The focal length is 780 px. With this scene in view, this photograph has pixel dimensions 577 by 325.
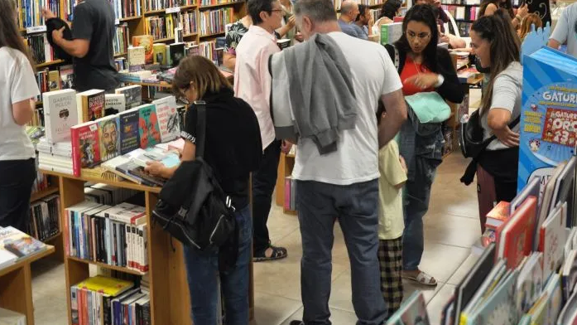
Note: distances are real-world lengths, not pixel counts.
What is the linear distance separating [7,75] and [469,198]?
3798 millimetres

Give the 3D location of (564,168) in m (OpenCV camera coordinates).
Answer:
(0.85, 0.02, 2.43)

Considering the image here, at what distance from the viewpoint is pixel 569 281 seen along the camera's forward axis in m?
2.16

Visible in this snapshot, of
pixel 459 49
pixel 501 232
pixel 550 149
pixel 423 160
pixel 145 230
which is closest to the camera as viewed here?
pixel 501 232

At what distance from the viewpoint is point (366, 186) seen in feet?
11.2

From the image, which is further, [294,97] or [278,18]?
[278,18]

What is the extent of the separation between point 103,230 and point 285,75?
45.1 inches

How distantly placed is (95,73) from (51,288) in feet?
5.64

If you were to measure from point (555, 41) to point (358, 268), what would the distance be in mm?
2468

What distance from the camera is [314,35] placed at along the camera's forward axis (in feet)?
10.8

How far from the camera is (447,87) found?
4.17 m

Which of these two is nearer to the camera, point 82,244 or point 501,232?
point 501,232

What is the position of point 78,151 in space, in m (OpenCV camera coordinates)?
(-0.97, -0.05, 3.61)

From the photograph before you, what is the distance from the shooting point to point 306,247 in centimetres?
357

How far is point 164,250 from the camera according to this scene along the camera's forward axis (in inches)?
143

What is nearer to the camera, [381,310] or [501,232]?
[501,232]

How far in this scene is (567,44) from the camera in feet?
17.0

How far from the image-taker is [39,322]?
4.11 metres

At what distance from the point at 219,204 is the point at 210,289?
0.39 m

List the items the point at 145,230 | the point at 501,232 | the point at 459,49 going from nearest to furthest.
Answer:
the point at 501,232 < the point at 145,230 < the point at 459,49

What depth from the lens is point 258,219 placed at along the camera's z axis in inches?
188

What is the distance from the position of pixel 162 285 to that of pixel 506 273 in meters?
2.09

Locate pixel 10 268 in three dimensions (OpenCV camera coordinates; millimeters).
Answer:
(-1001, 380, 2821)
